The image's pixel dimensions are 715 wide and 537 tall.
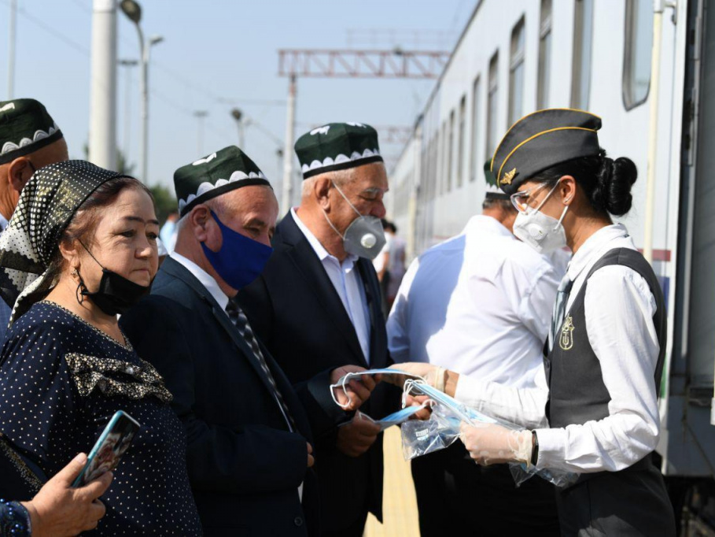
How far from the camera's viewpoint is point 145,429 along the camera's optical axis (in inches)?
77.8

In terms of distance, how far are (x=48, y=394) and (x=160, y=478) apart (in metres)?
0.30

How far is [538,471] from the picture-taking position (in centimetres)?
256

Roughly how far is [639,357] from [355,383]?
38.5 inches

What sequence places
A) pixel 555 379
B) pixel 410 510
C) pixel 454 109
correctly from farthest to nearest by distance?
pixel 454 109 > pixel 410 510 > pixel 555 379

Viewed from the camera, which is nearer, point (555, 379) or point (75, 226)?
point (75, 226)

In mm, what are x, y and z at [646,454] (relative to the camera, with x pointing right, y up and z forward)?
(723, -466, 2309)

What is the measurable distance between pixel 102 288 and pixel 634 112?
8.40ft

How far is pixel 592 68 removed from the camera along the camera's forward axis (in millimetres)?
4426

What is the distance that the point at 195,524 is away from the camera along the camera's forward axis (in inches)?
81.2

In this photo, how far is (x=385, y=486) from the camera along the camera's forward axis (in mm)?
6213

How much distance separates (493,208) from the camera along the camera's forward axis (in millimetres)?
3770

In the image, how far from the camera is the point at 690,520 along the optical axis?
4.41 meters

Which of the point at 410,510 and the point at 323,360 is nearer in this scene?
the point at 323,360

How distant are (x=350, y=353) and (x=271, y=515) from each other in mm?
864

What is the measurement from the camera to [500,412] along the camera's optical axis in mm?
2851

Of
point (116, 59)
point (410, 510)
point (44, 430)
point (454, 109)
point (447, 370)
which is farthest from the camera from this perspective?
point (454, 109)

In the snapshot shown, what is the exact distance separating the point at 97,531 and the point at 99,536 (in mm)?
11

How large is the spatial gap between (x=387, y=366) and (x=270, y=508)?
44.1 inches

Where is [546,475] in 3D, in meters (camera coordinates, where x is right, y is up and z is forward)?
(0.52, -0.57, 2.53)

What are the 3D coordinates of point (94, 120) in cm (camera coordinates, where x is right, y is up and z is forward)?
(-186, 105, 658)

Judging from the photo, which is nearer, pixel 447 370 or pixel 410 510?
pixel 447 370

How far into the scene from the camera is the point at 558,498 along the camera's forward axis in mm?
2561
